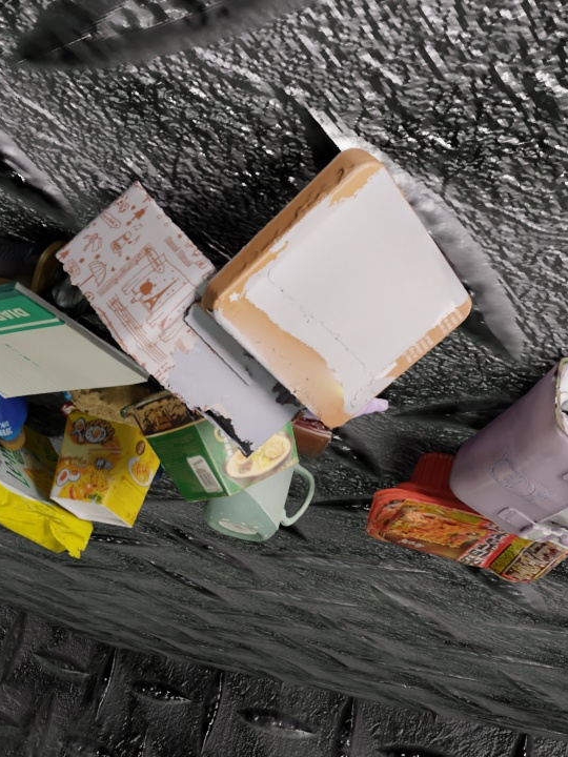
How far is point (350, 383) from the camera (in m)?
0.803
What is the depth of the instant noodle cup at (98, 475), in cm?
109.1
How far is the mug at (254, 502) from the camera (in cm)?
104.0
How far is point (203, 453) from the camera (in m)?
0.788
